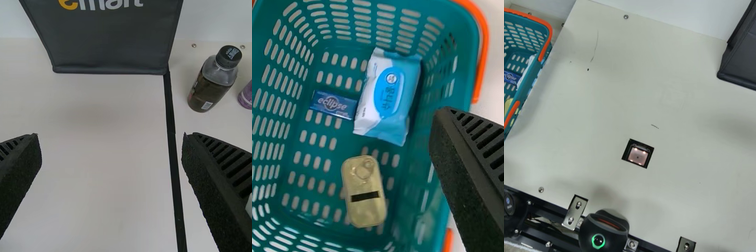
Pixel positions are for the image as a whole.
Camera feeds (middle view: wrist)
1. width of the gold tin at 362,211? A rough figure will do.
56 mm
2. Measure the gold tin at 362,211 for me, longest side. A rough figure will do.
102 mm
